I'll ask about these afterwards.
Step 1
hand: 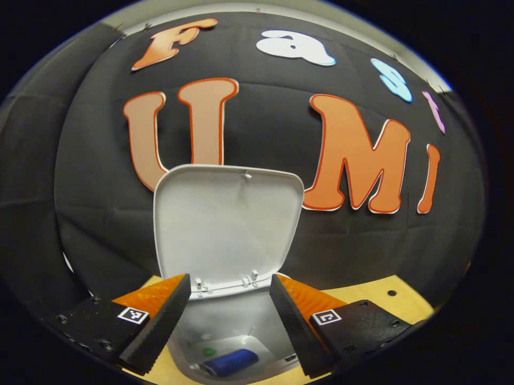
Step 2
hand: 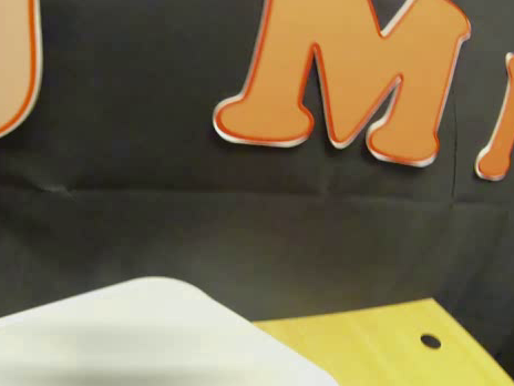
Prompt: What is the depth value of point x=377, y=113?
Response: 0.494 m.

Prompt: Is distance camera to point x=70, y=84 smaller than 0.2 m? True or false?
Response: False.

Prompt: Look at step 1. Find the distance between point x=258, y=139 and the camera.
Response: 0.393 m.

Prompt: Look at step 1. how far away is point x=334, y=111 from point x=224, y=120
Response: 0.290 m.

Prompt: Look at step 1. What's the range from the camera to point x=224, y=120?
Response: 0.375 m.

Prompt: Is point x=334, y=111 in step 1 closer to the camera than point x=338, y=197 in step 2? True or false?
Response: True.

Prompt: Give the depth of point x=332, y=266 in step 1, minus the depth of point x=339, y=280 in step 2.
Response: -0.184 m.

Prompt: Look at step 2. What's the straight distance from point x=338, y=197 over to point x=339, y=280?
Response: 0.241 m.

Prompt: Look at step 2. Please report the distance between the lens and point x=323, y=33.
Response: 0.405 m.

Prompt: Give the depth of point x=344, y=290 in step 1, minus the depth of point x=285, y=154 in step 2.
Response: 0.124 m.

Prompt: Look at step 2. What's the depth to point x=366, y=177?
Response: 0.560 m.

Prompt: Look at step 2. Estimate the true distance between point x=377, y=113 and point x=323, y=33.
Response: 0.154 m.

